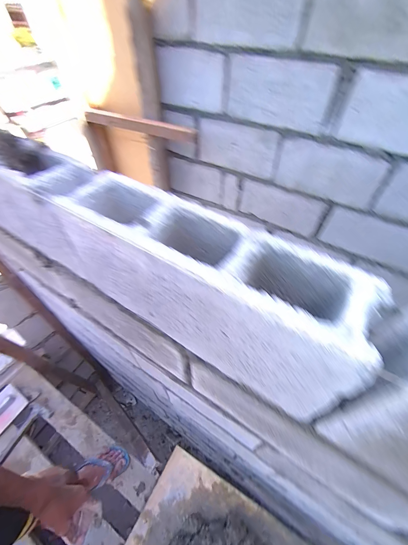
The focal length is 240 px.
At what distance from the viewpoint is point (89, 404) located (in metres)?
1.926

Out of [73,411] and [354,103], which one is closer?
[354,103]

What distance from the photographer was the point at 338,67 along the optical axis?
0.755 metres

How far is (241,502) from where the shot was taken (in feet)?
2.636

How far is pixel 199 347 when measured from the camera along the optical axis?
34.9 centimetres

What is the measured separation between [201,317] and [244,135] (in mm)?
1099

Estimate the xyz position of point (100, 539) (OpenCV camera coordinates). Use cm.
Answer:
(-34.0, 87.4, 79.0)

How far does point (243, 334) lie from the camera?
0.248 m

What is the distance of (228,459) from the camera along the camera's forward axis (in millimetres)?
1235

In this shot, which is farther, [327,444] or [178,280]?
[327,444]

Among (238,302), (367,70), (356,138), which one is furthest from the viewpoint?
(356,138)

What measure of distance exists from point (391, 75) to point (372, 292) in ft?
2.818

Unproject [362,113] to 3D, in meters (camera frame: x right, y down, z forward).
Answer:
(0.519, -0.520, 0.788)

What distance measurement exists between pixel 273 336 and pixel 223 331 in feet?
0.217

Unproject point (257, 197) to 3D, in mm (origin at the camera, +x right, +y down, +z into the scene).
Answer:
(280, -390, 1252)

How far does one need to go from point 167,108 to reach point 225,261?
132.4 centimetres

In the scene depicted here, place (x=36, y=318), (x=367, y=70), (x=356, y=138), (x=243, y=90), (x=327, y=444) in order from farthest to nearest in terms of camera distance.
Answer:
(x=36, y=318) > (x=243, y=90) > (x=356, y=138) > (x=367, y=70) > (x=327, y=444)

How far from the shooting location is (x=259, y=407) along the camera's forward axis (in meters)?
0.364

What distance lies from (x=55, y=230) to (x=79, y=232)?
0.275ft

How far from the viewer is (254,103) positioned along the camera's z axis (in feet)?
3.120

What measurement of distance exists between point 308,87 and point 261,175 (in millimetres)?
383

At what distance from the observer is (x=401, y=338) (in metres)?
0.233

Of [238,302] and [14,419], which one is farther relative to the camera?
[14,419]
